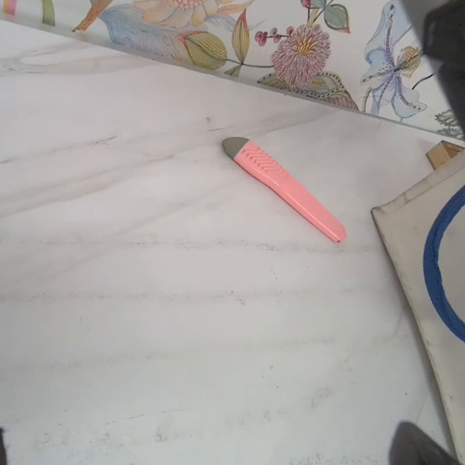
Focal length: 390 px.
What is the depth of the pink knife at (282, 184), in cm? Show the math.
True size ≈ 15.5 cm
Edges: (228, 138), (345, 236)
Size in the image = √((345 − 228)² + (236 − 138)²) = 153 px
Distance from the camera = focal length × true size ÷ size in the image = 390 × 15.5 ÷ 153 = 39.5 cm
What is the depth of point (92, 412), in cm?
23.3
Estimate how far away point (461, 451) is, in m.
0.33
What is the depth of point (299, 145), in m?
0.48
